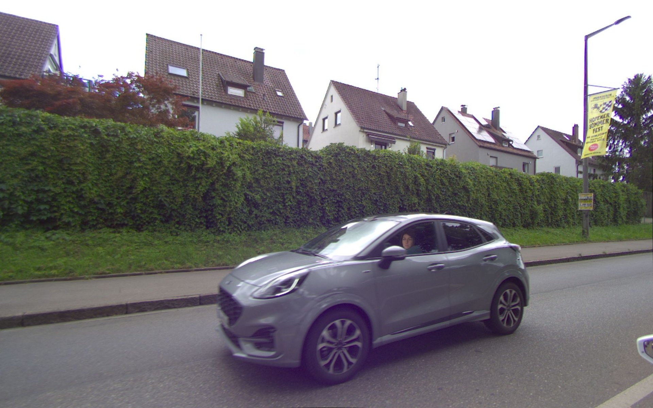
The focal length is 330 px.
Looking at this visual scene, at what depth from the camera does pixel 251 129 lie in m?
19.6

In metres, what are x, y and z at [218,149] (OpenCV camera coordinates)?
(-3.45, -1.72, 10.40)

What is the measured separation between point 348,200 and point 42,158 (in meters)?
9.18

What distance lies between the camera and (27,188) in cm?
826

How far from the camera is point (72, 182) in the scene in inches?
343

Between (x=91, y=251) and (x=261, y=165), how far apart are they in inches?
206

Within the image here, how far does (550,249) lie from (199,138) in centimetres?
1340

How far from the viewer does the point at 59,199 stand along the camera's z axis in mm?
8507

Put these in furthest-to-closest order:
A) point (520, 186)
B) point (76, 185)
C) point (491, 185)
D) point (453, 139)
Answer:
point (453, 139) → point (520, 186) → point (491, 185) → point (76, 185)

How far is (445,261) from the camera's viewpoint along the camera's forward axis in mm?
3813

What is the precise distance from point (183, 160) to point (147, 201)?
1.47 metres

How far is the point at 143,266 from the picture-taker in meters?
7.73

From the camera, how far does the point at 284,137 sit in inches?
935

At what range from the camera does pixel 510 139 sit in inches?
1477

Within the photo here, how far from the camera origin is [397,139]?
29.0 m

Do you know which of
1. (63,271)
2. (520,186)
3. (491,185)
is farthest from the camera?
(520,186)

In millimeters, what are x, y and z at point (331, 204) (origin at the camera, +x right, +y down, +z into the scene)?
(92, -74, 12480)

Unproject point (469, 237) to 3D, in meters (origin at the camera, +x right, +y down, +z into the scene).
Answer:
(1.77, 0.38, 4.22)

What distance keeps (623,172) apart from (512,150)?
10097 mm

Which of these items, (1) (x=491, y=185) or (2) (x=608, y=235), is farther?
(2) (x=608, y=235)

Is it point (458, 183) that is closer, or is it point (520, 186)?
point (458, 183)

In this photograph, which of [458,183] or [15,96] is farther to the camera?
[458,183]

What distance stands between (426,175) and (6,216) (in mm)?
13933
